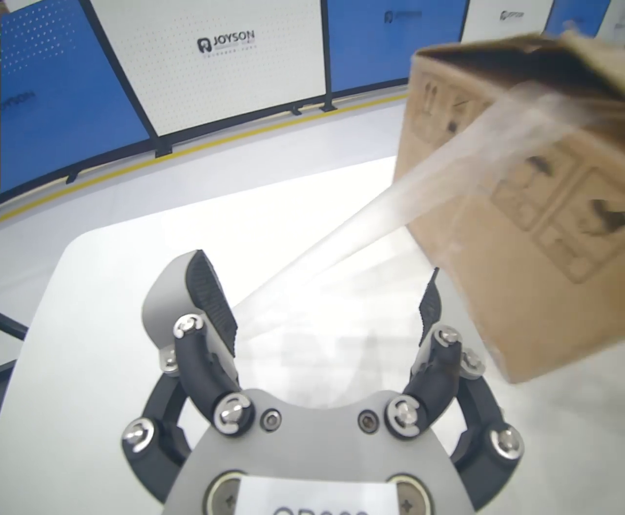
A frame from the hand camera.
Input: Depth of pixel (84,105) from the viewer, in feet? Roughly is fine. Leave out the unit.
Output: 5
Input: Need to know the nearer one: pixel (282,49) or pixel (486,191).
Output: pixel (486,191)
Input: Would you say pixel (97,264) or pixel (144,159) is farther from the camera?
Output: pixel (144,159)
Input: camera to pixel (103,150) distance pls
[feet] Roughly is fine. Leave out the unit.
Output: 5
